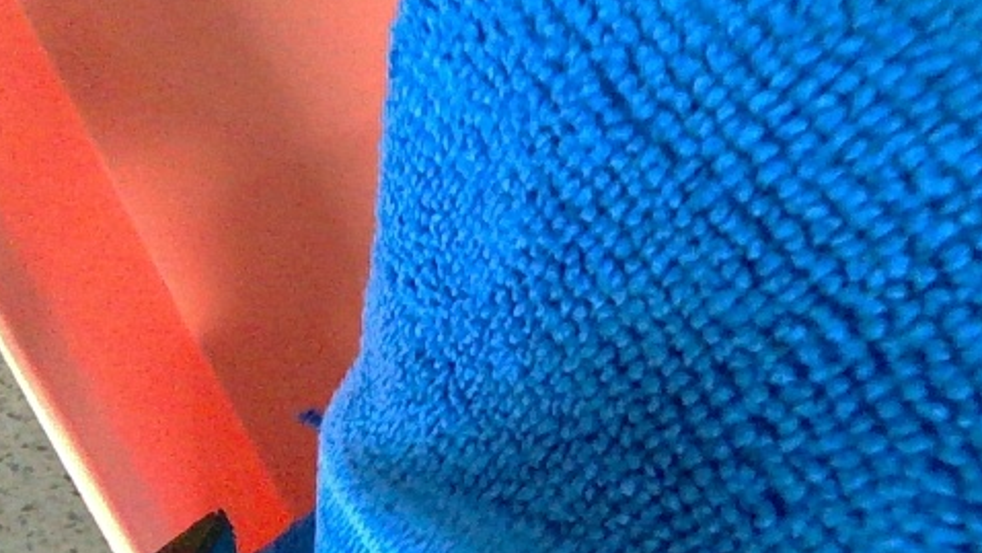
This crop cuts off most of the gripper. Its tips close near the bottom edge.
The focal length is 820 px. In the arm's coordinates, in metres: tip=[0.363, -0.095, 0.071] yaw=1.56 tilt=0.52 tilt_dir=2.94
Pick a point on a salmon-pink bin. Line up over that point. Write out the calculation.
Salmon-pink bin: at (107, 165)
Going straight down, the gripper lands at: (562, 541)
Offset right in the picture ≈ -0.110 m
Offset up in the picture ≈ 0.077 m
Picture right, in the arm's axes = (cos(yaw), sin(yaw)) = (cos(1.56), sin(1.56)) = (0.011, 1.000)
Picture up, in the arm's axes = (-sin(yaw), cos(yaw)) = (-1.000, 0.011)
Move = offset right × picture right + offset up × picture up = -0.110 × (0.011, 1.000) + 0.077 × (-1.000, 0.011) = (-0.078, -0.109) m
Goal = tip + move = (0.363, -0.095) + (-0.078, -0.109) = (0.285, -0.204) m
Distance to move = √((-0.078)² + (-0.109)²) = 0.134 m
Lined up before moving (within 0.02 m)? 0.134 ≥ 0.02, so no
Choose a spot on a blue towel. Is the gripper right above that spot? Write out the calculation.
Blue towel: at (765, 327)
Going straight down, the gripper lands at: (562, 541)
Offset right in the picture ≈ 0.010 m
Offset up in the picture ≈ 0.025 m
Picture right, in the arm's axes = (cos(yaw), sin(yaw)) = (cos(1.56), sin(1.56)) = (0.011, 1.000)
Picture up, in the arm's axes = (-sin(yaw), cos(yaw)) = (-1.000, 0.011)
Move = offset right × picture right + offset up × picture up = 0.010 × (0.011, 1.000) + 0.025 × (-1.000, 0.011) = (-0.025, 0.010) m
Goal = tip + move = (0.363, -0.095) + (-0.025, 0.010) = (0.338, -0.085) m
Distance to move = √((-0.025)² + 0.010²) = 0.027 m
Lined up (within 0.02 m)? 0.027 ≥ 0.02, so no
